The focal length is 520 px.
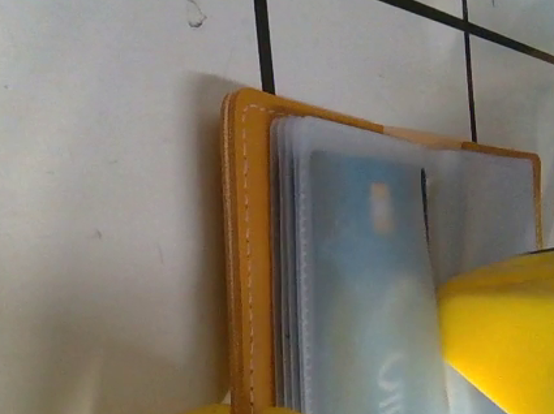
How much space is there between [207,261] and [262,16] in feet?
0.177

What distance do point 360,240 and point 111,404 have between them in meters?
0.057

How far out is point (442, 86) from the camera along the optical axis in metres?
0.170

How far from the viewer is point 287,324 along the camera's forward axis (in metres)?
0.094

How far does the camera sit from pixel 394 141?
0.119 m

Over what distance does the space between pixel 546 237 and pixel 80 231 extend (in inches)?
8.44

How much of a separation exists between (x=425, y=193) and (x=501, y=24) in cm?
11.2

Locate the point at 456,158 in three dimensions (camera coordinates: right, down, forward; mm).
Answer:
(49, -13, 147)

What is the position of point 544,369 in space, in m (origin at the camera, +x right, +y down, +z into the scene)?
(0.054, 0.033, 0.105)

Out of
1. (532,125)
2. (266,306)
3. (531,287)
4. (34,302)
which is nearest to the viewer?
(34,302)

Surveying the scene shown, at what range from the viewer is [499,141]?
0.657 feet

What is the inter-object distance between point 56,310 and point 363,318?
2.37 inches

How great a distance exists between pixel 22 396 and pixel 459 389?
0.355ft

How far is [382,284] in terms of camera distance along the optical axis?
0.112 meters

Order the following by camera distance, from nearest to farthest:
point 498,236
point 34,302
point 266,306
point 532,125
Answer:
point 34,302 < point 266,306 < point 498,236 < point 532,125

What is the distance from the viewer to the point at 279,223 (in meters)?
0.096

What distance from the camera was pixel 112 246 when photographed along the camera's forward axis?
8.3 centimetres

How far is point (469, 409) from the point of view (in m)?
0.138

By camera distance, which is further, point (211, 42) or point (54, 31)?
point (211, 42)

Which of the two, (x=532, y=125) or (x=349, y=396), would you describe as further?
(x=532, y=125)

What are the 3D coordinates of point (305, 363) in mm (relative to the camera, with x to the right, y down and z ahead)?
(5, 29, 94)

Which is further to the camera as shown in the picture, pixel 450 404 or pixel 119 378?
pixel 450 404

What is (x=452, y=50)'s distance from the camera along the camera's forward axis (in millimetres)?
176
